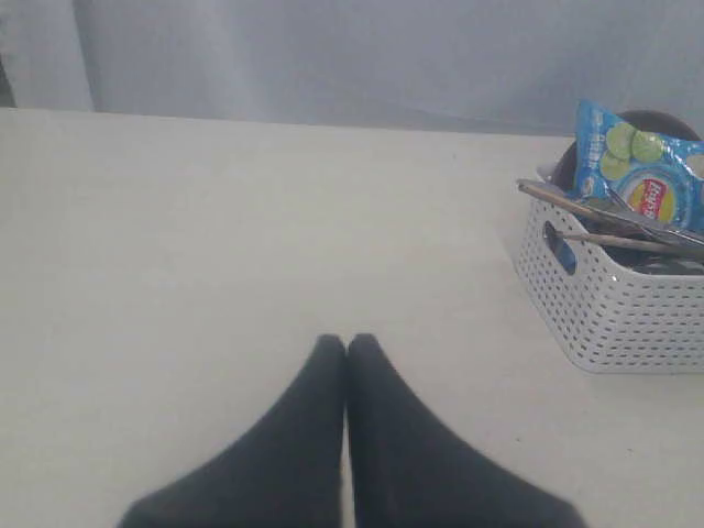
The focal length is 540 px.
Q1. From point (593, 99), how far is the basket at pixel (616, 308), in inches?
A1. 19.4 inches

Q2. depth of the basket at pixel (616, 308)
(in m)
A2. 0.337 meters

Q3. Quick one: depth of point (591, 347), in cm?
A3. 36.1 centimeters

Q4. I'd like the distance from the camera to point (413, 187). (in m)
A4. 0.560 meters

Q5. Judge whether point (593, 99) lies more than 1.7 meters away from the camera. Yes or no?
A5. no

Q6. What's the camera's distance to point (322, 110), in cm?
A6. 72.6 centimeters

